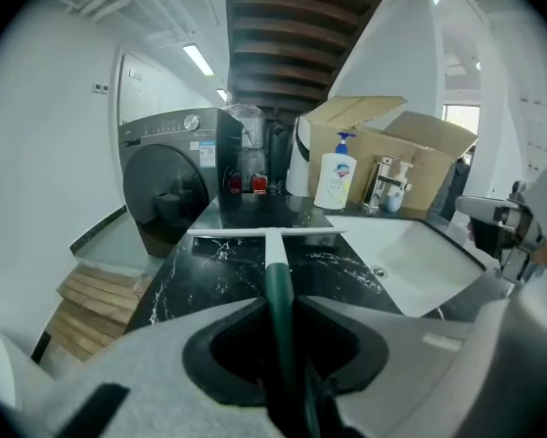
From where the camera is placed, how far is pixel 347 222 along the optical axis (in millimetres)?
386

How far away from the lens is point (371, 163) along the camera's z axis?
16.36 inches

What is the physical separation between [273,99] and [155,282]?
7.994ft

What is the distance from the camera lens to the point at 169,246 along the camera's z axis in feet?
2.475

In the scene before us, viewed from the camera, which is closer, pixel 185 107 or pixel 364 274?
pixel 364 274

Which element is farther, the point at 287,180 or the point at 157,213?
the point at 287,180

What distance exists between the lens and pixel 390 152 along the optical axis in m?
0.386

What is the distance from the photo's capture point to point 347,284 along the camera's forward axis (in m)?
0.159

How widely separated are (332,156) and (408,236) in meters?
0.409

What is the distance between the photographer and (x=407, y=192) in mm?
466

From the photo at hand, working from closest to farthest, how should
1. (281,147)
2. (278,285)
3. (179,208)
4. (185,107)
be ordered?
(278,285) → (179,208) → (281,147) → (185,107)

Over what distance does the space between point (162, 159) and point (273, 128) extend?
1.734 meters

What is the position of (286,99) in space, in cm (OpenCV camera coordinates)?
(17.1, -171.6, 180.2)

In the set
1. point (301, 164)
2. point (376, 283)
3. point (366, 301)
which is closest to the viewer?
point (366, 301)

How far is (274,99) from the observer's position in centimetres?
179.8

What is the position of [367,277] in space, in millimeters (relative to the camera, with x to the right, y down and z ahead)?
(126, 78, 169)

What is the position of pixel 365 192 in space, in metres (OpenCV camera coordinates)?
(0.318, -0.095, 0.460)

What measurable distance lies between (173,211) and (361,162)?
2.655 feet

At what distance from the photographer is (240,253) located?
0.646 ft

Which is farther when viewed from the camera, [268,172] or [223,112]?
[268,172]

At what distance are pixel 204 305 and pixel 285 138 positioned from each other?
7.097ft

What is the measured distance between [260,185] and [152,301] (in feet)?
4.264

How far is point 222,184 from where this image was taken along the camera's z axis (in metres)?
0.668
